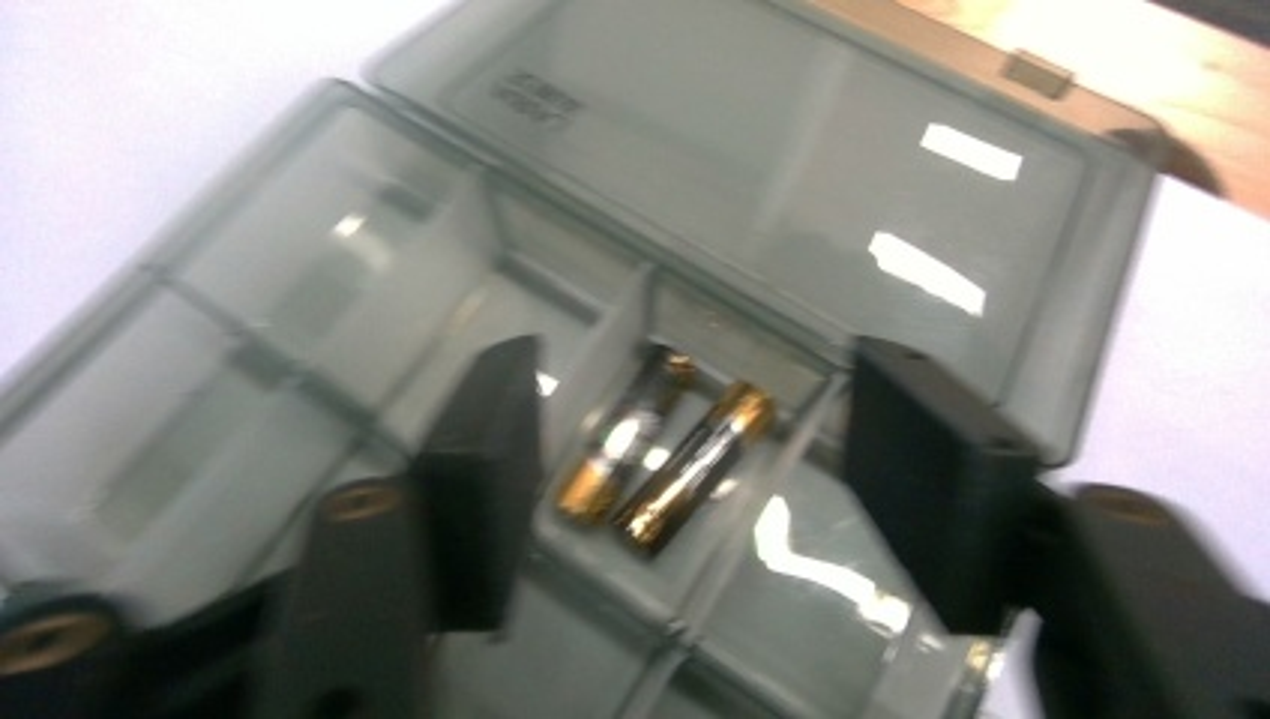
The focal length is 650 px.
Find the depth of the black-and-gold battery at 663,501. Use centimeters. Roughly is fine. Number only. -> 16
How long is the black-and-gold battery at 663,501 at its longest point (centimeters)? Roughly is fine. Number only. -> 5
